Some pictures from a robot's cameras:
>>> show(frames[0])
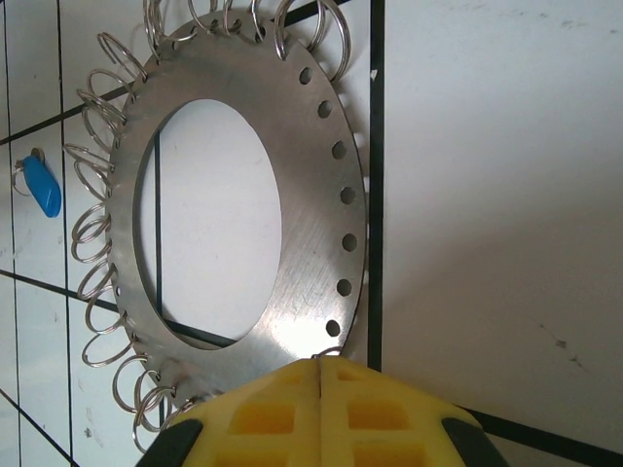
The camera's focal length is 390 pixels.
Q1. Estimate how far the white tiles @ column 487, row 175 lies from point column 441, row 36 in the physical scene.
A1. Estimated: 1.3 inches.

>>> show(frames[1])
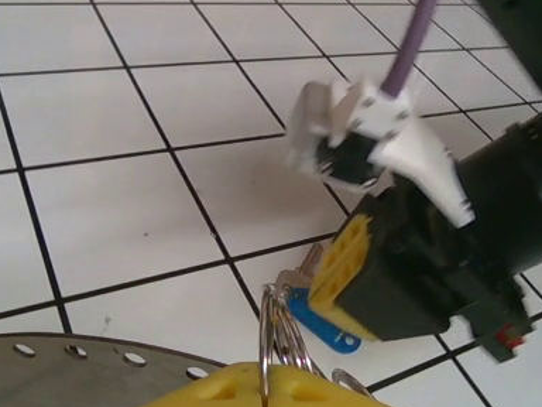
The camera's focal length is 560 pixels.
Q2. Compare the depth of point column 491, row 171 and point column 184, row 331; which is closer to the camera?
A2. Should be point column 491, row 171.

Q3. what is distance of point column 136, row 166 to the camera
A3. Roughly 14.5 inches from the viewpoint.

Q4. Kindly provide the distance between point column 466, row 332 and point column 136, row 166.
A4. 9.3 inches or so.

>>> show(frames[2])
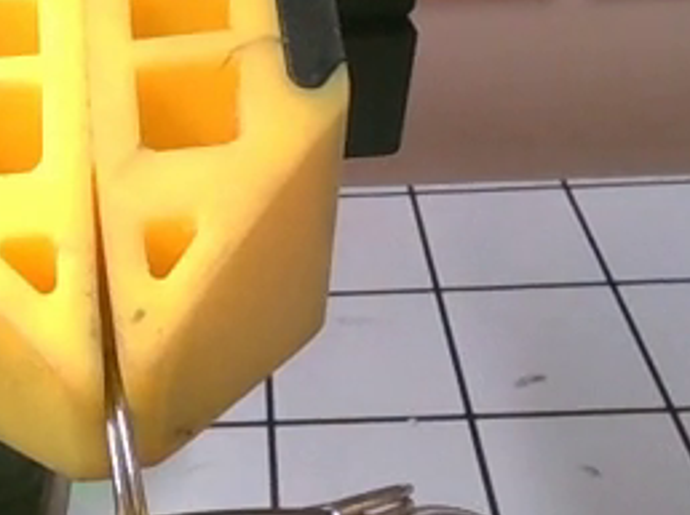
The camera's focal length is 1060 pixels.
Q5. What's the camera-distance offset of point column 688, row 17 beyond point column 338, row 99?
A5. Roughly 25.2 inches farther from the camera.

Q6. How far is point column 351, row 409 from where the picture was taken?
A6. Estimated at 21.7 inches.

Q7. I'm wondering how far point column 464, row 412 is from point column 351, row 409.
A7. 2.2 inches

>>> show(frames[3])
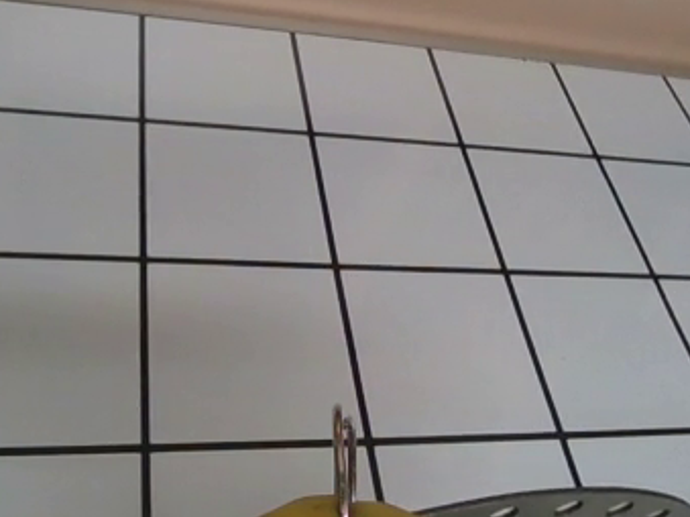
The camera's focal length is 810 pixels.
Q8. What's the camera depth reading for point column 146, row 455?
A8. 13.3 inches.

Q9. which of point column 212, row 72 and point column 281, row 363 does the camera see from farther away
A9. Looks like point column 212, row 72.

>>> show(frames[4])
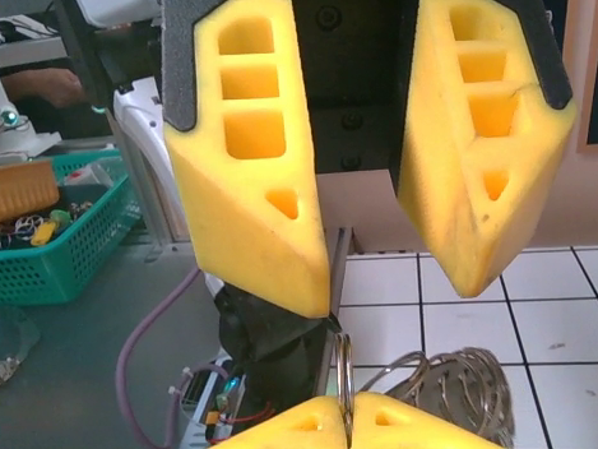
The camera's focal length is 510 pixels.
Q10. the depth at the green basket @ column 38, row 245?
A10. About 25.7 inches.

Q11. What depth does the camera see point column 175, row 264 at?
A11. The depth is 29.5 inches.

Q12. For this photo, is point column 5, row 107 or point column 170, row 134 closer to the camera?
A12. Looks like point column 170, row 134.

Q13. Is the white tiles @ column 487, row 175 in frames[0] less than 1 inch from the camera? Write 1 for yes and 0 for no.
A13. 0

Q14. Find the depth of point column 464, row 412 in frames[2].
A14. 21.8 inches from the camera.

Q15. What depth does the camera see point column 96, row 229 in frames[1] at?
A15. Depth: 12.8 inches.

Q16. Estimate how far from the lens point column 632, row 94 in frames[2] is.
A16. Depth: 30.2 inches.

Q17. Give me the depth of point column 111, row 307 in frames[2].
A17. The camera is 3.6 inches from point column 111, row 307 in frames[2].

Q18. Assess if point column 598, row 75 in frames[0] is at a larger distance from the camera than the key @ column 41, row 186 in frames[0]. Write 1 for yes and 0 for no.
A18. 0

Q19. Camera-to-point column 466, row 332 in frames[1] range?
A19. It's roughly 13.7 inches from the lens.

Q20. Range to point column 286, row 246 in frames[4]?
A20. Depth: 3.2 inches.

